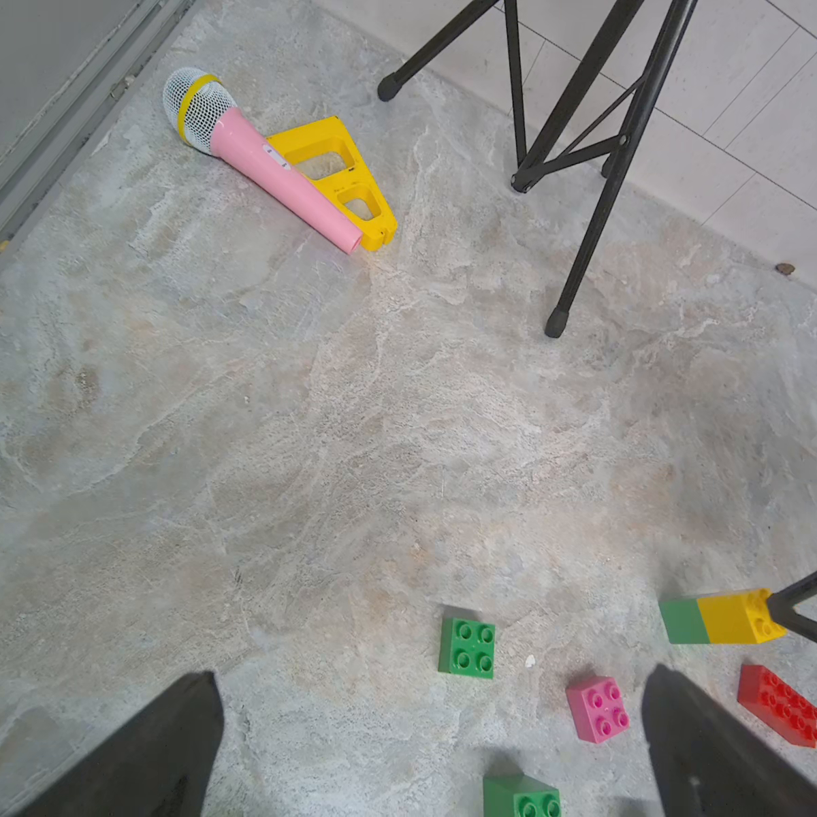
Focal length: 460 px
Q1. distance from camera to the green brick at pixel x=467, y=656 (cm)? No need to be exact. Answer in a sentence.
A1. In camera coordinates, the green brick at pixel x=467, y=656 has a depth of 29 cm.

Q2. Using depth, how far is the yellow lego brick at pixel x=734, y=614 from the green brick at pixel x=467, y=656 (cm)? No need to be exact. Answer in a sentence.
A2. Going straight from the yellow lego brick at pixel x=734, y=614 to the green brick at pixel x=467, y=656 covers 21 cm.

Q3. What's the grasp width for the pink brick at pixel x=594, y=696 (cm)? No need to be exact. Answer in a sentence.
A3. The physical width of the pink brick at pixel x=594, y=696 comes out to 4 cm.

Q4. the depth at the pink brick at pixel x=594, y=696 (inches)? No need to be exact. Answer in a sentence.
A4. In camera coordinates, the pink brick at pixel x=594, y=696 has a depth of 12 in.

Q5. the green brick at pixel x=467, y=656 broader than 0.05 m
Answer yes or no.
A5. no

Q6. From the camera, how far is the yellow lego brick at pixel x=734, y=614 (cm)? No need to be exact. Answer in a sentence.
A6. From the viewpoint of this photo, the yellow lego brick at pixel x=734, y=614 is 34 cm away.

